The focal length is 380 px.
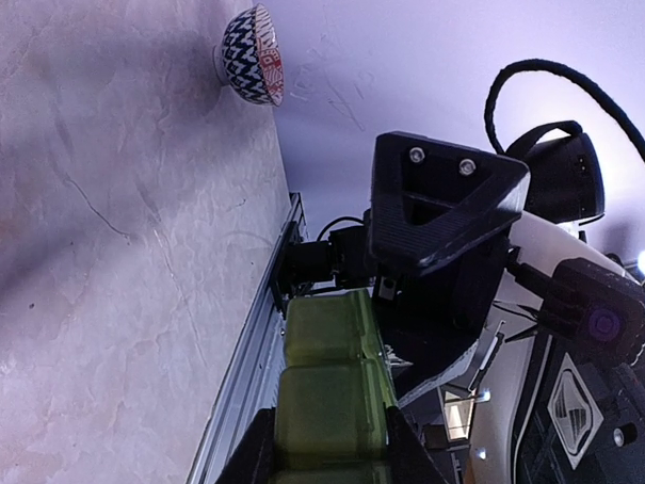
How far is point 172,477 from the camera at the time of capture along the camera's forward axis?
0.629ft

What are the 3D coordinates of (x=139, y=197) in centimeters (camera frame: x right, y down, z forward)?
(-11.3, -2.7, 21.2)

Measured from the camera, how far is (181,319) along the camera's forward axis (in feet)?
0.81

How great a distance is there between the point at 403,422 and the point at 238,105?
416 mm

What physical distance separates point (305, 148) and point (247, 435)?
2.204ft

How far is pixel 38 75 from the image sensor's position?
126mm

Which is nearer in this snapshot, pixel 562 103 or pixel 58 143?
pixel 58 143

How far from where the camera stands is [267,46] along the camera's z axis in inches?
16.02

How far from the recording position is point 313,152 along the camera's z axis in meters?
0.71

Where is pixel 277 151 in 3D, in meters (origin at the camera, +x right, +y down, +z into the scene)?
(-0.074, -0.148, 0.605)

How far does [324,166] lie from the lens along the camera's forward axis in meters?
0.72

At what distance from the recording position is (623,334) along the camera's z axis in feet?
0.39

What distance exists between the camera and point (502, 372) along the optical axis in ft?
13.97

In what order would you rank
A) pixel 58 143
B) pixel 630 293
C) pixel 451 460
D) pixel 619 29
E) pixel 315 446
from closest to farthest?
pixel 315 446 < pixel 630 293 < pixel 58 143 < pixel 619 29 < pixel 451 460

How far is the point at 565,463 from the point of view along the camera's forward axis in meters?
3.15

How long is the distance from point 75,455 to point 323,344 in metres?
0.13

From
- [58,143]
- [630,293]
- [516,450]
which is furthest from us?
[516,450]

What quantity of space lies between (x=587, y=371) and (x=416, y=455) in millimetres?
4220

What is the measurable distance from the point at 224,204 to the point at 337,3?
1.546 feet

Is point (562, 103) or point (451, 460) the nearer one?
point (562, 103)

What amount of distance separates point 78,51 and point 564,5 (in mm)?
801

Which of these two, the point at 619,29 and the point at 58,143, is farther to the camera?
the point at 619,29

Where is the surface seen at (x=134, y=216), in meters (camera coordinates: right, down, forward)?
(-0.112, -0.015, 0.206)
